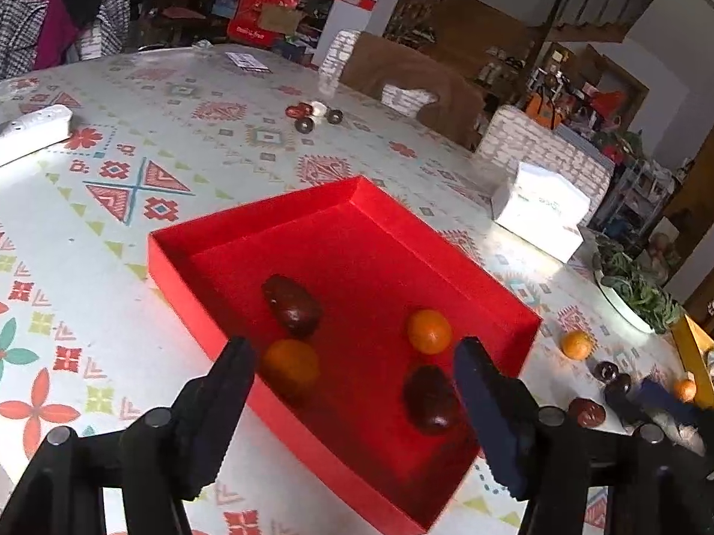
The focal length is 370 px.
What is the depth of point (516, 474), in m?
0.06
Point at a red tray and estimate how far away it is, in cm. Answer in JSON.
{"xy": [372, 262], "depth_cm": 32.7}
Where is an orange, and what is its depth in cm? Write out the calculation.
Location: (428, 329)
Edge pixels: (429, 309), (429, 354)
Size in pixels = 354 − 309 = 45 px
True size ≈ 3.2 cm
Depth = focal length × true size / size in pixels = 370 × 3.2 / 45 = 26.3 cm
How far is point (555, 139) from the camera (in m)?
0.89
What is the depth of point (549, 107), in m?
2.35
